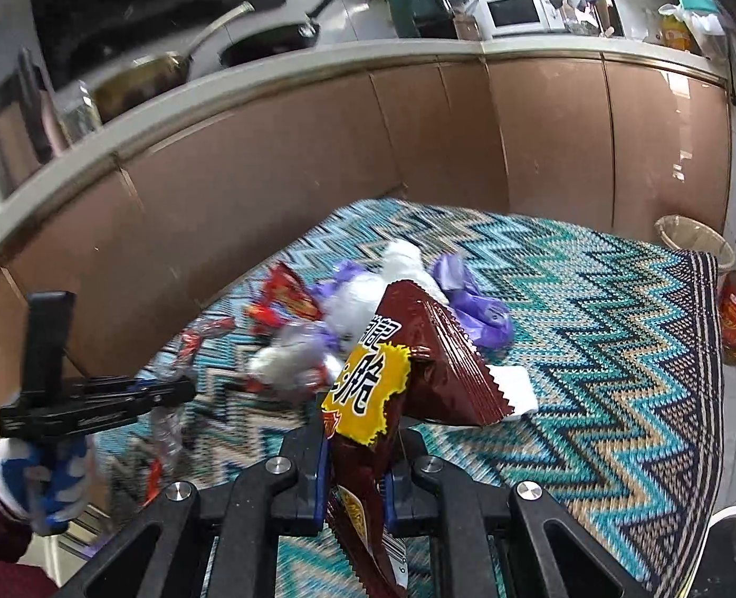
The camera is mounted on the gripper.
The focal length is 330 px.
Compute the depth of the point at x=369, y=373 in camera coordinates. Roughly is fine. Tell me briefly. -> Roughly 9 cm.
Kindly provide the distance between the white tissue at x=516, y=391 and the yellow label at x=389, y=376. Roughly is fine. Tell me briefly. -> That's roughly 14 cm.
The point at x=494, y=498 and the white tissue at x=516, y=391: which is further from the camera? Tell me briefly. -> I'd go with the white tissue at x=516, y=391.
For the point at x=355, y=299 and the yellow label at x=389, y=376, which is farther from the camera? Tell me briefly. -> Probably the point at x=355, y=299.
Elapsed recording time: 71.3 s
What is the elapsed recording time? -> 71.3 s
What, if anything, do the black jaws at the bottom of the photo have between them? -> They are holding a dark brown snack wrapper with a yellow patch on it.
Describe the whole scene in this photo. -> A gripper works over a surface covered with a zigzag-patterned cloth in a kitchen, with crumpled wrappers and white tissue-like items piled on it. Brown cabinets with a pale countertop curve around behind, with pans and other kitchen items on top. At the left, a gloved hand and another black tool reach in.
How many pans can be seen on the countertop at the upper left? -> Two
